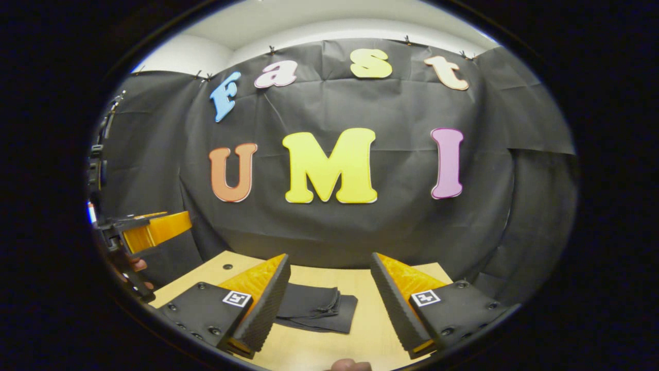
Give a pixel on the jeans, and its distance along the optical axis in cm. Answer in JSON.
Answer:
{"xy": [316, 307], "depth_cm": 36.2}

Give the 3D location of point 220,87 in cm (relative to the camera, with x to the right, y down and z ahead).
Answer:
(-63.0, -66.4, 60.7)

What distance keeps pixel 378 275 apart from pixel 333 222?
469 mm

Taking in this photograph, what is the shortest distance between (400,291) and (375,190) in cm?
48.4

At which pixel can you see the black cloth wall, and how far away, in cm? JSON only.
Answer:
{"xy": [401, 216], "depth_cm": 53.7}

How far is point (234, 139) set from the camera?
64.6 centimetres

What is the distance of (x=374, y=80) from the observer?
0.521 m

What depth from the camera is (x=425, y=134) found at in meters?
0.488

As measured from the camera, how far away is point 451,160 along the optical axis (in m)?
0.471

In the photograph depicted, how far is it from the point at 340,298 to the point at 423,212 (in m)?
0.439

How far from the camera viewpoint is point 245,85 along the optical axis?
2.020ft

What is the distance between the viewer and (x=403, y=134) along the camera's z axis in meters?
0.505

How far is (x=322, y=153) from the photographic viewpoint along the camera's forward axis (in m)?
0.564

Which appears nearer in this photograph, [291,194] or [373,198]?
[373,198]

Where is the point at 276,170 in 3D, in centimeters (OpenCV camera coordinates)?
(-20.7, -8.7, 61.6)

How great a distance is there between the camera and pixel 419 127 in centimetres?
49.2

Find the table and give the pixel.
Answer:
(370, 330)

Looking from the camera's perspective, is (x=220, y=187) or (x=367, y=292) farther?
(x=220, y=187)

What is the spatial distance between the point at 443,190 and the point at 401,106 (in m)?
0.386
